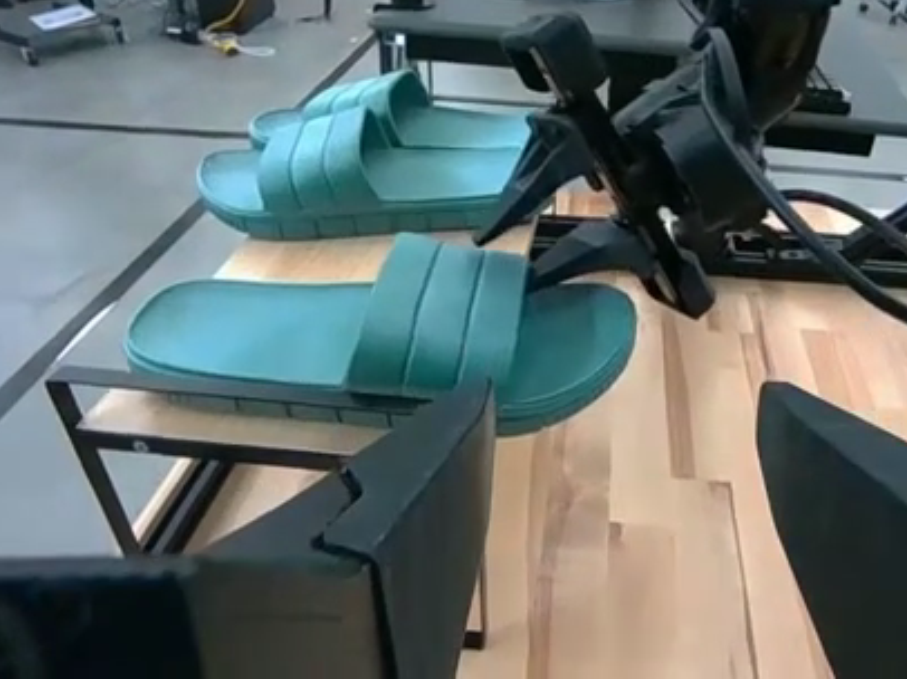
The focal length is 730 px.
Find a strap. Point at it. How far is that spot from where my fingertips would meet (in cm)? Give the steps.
Where the fingertips would meet: at (629, 410), depth ≈ 11.0 cm
Strap: at (450, 289), depth ≈ 35.0 cm
Ahead = object depth − fingertip depth = 35.0 − 11.0 = 24.0 cm
Right of the fingertips ≈ -6.4 cm
Down from the fingertips ≈ -1.6 cm
Straight-line distance = √(ahead² + right² + down²) = √(24.0² + (-6.4)² + (-1.6)²) = 24.9 cm
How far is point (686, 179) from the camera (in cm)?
34.6
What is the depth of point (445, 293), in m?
0.349
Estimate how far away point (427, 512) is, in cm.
7.0
